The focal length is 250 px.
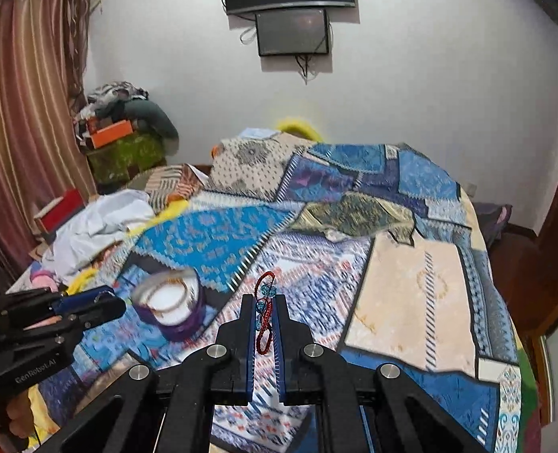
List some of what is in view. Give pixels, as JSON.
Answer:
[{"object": "red beaded bracelet", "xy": [264, 313]}]

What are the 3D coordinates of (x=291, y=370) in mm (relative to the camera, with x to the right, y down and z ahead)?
(5, 47, 72)

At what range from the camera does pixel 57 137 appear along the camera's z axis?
1.17 metres

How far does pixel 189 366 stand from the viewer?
0.219 feet

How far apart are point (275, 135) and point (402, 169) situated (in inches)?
17.41

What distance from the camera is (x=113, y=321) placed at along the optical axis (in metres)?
0.28

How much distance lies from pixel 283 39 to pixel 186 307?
4.631 feet

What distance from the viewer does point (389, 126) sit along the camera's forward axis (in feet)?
4.28

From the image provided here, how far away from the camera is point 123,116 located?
1.28 m

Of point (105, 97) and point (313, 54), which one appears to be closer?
point (313, 54)

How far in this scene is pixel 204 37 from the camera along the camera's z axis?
1206mm

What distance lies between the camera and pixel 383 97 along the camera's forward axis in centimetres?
121.4

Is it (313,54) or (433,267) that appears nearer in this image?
(433,267)

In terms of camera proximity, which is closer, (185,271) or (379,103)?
(185,271)

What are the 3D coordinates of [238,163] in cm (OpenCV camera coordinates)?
(-11.4, -18.5, 69.5)

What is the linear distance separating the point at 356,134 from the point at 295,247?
4.134 feet

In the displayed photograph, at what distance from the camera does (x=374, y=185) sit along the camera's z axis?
0.67 meters

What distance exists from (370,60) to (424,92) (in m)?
0.36
